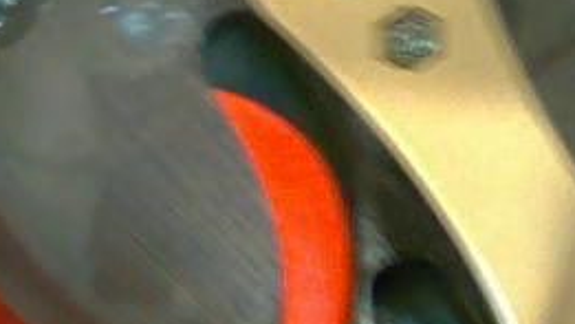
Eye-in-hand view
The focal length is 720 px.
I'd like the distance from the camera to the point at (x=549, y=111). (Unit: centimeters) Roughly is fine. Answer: roughly 11 centimeters
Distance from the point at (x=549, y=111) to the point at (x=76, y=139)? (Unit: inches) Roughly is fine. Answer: roughly 3 inches
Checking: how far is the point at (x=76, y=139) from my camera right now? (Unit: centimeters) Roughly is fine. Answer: roughly 11 centimeters
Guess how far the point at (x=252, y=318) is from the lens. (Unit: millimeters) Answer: roughly 121 millimeters
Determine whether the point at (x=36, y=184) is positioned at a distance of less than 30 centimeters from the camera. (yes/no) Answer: yes
